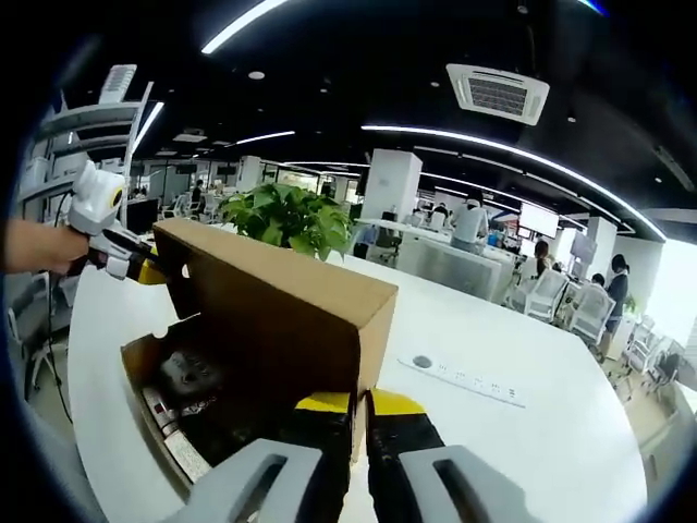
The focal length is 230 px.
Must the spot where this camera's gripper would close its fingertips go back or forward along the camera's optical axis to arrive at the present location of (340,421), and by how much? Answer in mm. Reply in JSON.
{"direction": "back", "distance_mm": 52}

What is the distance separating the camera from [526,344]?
1.834 feet

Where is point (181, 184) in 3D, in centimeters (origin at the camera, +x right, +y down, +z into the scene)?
(-493.4, -265.4, 456.0)

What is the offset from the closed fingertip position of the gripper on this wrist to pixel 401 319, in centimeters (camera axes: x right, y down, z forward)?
(10.3, 5.2, 47.9)

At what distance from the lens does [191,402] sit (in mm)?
177

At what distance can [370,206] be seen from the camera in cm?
545.5

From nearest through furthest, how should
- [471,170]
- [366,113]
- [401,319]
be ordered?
[401,319]
[366,113]
[471,170]

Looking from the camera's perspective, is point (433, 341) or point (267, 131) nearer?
point (433, 341)

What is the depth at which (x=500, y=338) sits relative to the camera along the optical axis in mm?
582

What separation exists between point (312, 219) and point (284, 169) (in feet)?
20.097

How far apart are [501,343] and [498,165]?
5297 millimetres

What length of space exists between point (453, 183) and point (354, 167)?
272.3 cm

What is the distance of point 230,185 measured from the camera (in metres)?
5.562

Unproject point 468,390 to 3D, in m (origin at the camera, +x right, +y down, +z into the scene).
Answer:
(0.210, 0.211, 0.368)

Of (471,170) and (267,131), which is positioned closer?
(267,131)

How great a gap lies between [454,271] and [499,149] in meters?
4.346

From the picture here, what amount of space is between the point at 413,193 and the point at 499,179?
8.093ft

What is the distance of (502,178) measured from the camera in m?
4.731

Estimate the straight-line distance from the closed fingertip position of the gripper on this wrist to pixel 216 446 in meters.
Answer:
0.179

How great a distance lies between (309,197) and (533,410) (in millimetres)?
724

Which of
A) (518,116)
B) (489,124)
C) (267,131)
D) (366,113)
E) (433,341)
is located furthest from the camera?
(267,131)

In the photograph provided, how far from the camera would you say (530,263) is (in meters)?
2.155

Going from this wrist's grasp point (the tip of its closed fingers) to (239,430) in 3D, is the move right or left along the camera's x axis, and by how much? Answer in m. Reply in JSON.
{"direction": "left", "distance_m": 0.131}

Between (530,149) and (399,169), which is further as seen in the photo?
(399,169)

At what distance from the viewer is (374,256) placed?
13.922ft

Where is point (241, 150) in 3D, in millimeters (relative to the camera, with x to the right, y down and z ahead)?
(-3422, -3758, 5277)

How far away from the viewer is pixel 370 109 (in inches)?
121.77
